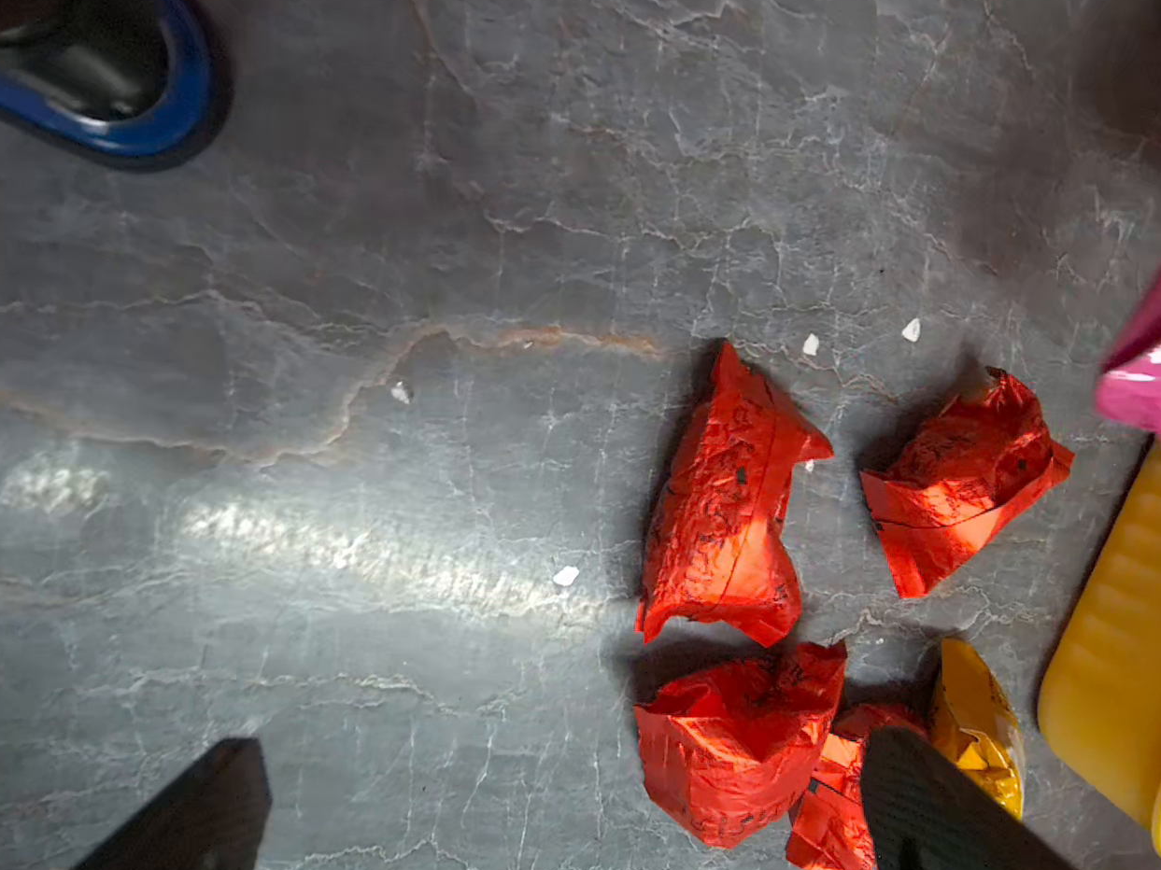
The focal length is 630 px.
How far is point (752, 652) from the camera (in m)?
0.248
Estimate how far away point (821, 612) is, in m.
0.258
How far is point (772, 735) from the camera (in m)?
0.214
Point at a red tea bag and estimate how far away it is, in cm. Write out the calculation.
Location: (731, 724)
Edge pixels: (644, 776), (827, 730)
Span in the image = √((827 − 644)² + (776 − 730)²) = 189 px
Real span ≈ 6.6 cm
Depth = focal length × real span / span in the image = 630 × 6.6 / 189 = 22.0 cm
